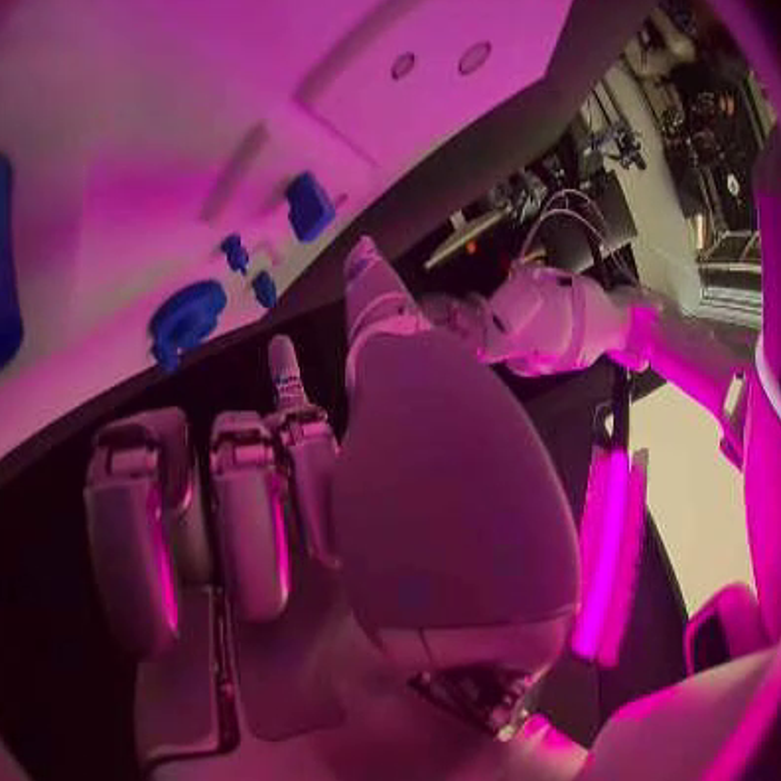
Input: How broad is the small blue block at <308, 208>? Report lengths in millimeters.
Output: 21mm.
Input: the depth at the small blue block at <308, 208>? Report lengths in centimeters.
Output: 12.5cm.
